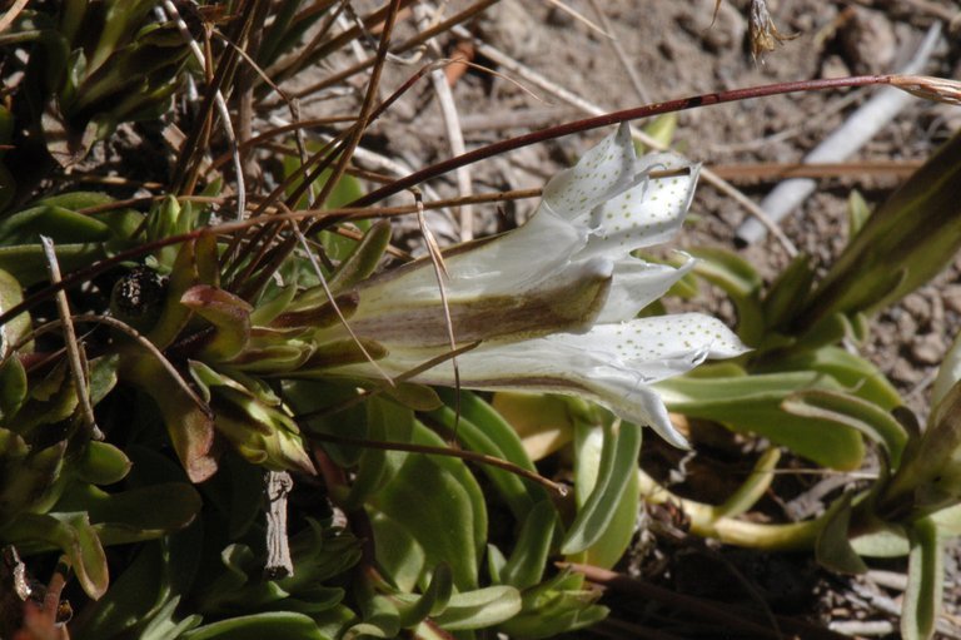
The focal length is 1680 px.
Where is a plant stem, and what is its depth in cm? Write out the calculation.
Position in the image: (615, 120)
Edges: (352, 203), (889, 75)
Apparent span = sqrt((889 - 352)^2 + (203 - 75)^2) = 552 px
Real span ≈ 5.0 cm
Distance = focal length * real span / apparent span = 1680 * 5.0 / 552 = 15.2 cm
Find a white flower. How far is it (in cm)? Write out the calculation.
Position in the image: (558, 294)
Edges: (337, 370), (690, 261)
Apparent span = sqrt((690 - 337)^2 + (370 - 261)^2) = 369 px
Real span ≈ 3.4 cm
Distance = focal length * real span / apparent span = 1680 * 3.4 / 369 = 15.5 cm
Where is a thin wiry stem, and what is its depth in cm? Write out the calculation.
Position in the image: (442, 452)
Edges: (304, 430), (564, 487)
Apparent span = sqrt((564 - 304)^2 + (487 - 430)^2) = 266 px
Real span ≈ 2.6 cm
Distance = focal length * real span / apparent span = 1680 * 2.6 / 266 = 16.4 cm
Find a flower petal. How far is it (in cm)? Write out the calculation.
Position in the image: (587, 362)
Edges: (339, 370), (741, 351)
Apparent span = sqrt((741 - 339)^2 + (370 - 351)^2) = 402 px
Real span ≈ 3.8 cm
Distance = focal length * real span / apparent span = 1680 * 3.8 / 402 = 15.9 cm
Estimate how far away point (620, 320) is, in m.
0.161
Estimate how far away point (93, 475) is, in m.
0.159
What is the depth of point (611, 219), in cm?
16.2
